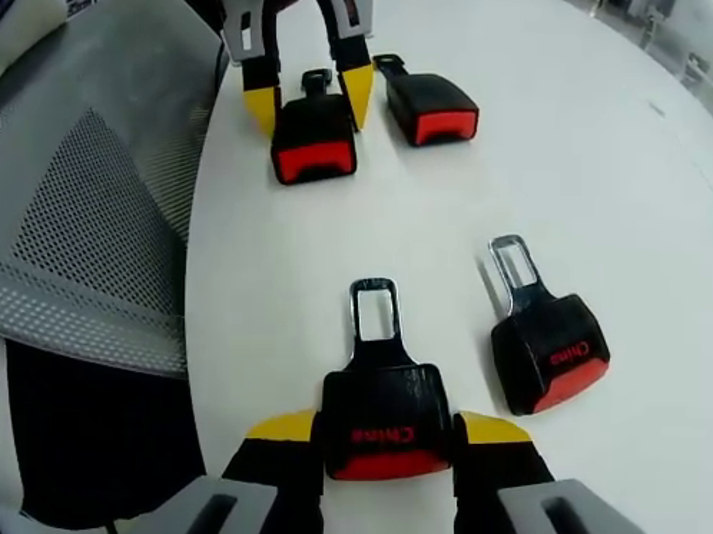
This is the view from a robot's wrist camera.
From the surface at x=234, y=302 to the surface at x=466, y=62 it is 34.3 centimetres.
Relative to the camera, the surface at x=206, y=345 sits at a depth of 14.6 centimetres.
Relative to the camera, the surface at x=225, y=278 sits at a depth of 16.5 centimetres.
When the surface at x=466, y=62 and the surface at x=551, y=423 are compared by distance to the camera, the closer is the surface at x=551, y=423.
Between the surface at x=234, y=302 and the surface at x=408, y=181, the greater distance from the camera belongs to the surface at x=408, y=181.
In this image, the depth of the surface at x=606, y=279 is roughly 15.1 centimetres.
